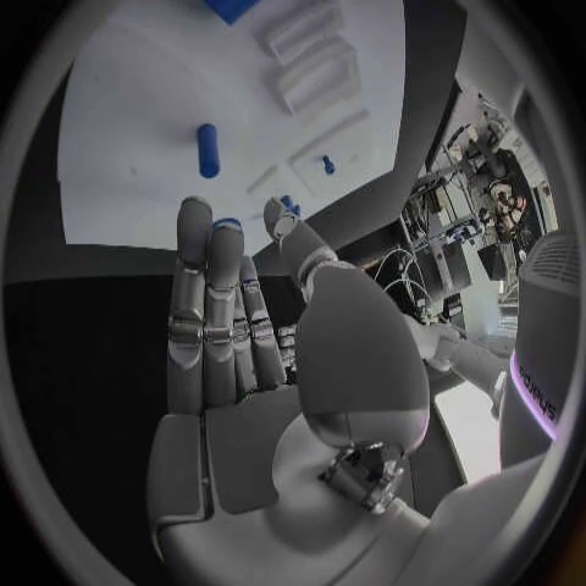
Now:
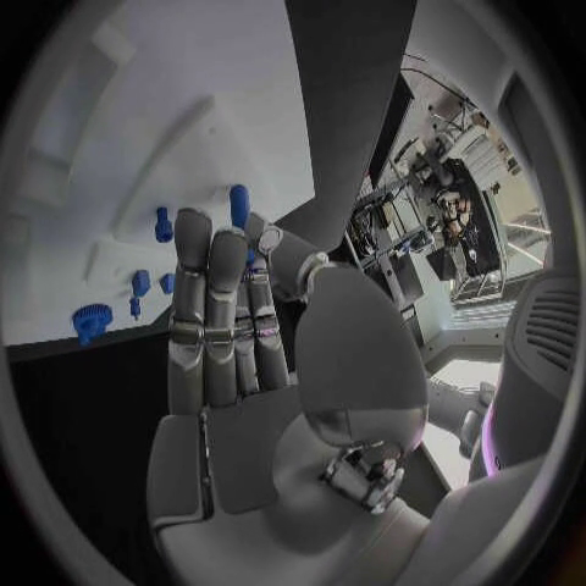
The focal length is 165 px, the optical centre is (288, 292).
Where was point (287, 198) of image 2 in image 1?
[378, 168]
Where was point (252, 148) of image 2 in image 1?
[373, 136]
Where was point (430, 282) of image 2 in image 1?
[479, 276]
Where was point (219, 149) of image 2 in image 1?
[361, 134]
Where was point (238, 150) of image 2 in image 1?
[368, 136]
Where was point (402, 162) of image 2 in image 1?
[455, 148]
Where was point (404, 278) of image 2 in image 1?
[453, 265]
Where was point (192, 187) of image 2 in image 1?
[342, 149]
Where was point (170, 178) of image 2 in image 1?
[336, 141]
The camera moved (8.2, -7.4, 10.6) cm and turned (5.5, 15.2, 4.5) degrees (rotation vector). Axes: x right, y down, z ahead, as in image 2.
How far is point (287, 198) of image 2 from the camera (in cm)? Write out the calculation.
Match in image 1: (378, 168)
Lens distortion: too large to triangulate
Depth by eye ≈ 19.0 cm
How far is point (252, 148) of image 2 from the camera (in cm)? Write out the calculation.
Match in image 1: (373, 136)
Lens distortion: too large to triangulate
Depth by eye ≈ 10.5 cm
